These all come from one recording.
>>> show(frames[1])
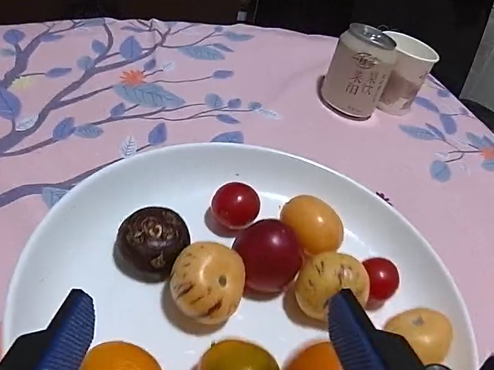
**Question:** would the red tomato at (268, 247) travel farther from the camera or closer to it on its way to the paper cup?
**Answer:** farther

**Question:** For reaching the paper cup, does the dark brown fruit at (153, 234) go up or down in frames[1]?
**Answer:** up

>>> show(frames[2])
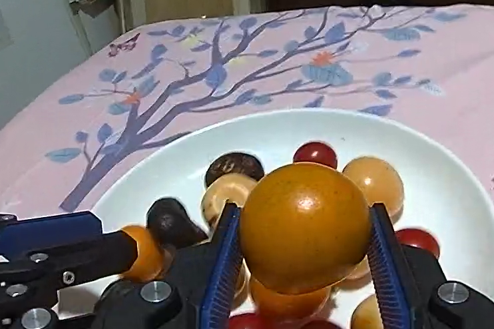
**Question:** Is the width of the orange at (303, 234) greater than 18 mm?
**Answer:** yes

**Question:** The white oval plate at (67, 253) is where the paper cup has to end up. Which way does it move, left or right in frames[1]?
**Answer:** left

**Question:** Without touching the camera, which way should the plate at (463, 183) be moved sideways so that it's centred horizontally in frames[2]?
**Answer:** left

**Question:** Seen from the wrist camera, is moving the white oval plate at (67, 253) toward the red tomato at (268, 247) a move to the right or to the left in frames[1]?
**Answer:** right

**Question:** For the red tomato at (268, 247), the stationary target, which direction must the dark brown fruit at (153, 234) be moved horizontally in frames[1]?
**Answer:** right

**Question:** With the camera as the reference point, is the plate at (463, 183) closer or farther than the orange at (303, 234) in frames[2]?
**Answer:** farther

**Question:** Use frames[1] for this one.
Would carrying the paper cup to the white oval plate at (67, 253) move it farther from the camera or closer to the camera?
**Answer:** closer

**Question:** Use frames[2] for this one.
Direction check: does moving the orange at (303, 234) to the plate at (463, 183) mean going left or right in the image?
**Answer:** right

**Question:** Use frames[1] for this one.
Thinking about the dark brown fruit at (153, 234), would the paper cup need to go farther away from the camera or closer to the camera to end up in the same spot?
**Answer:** closer

